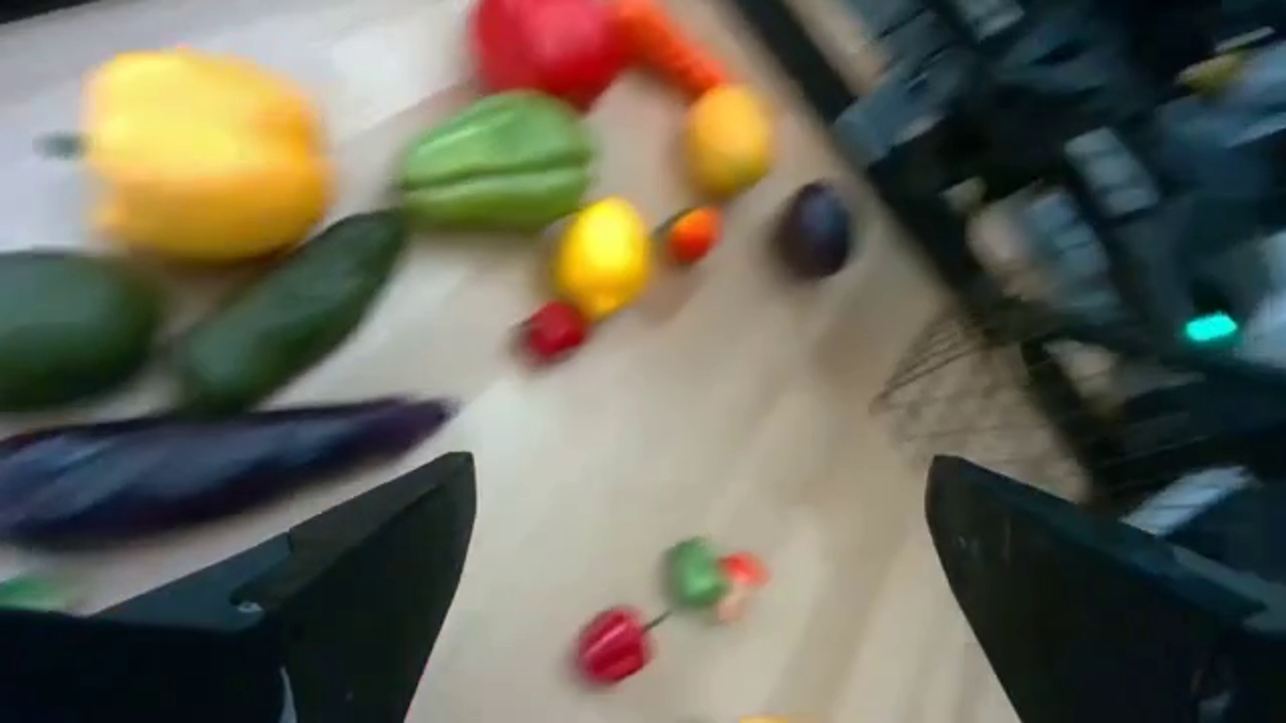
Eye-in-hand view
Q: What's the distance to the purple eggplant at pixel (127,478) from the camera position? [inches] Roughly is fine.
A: 8 inches
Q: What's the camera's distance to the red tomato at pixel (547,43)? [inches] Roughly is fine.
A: 14 inches
